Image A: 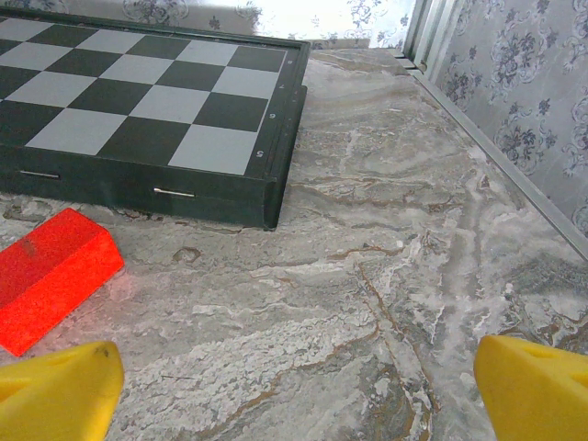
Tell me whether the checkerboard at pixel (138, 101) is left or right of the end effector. left
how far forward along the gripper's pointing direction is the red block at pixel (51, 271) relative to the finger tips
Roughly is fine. about 6 cm
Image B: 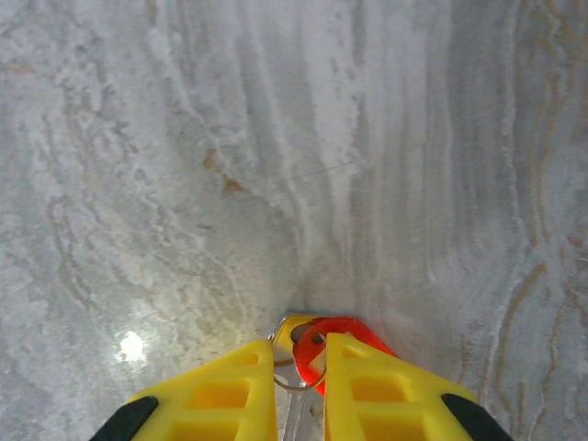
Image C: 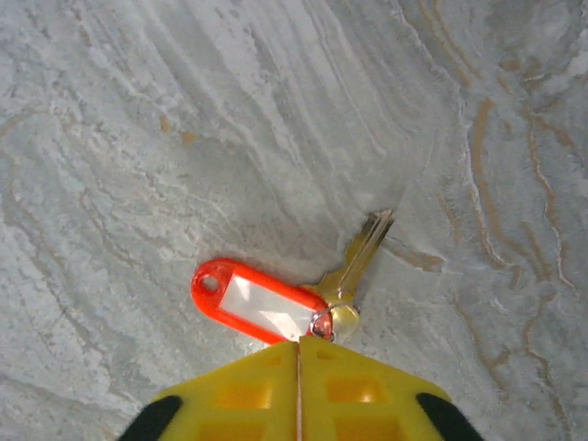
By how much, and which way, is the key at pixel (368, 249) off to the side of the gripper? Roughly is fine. 2 cm to the right
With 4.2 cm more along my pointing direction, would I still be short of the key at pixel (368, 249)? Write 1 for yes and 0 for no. 0
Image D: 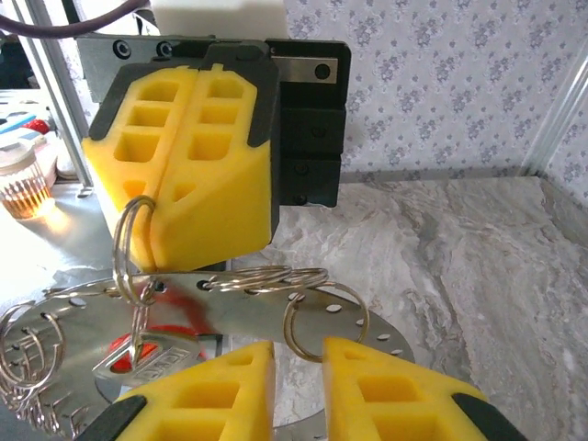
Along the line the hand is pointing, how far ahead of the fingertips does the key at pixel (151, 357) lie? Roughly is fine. about 1 cm
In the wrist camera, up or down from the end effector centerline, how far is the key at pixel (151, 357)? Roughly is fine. 1 cm down
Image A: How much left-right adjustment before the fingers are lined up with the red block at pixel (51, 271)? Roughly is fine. 11 cm to the left
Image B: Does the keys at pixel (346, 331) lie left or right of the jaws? right
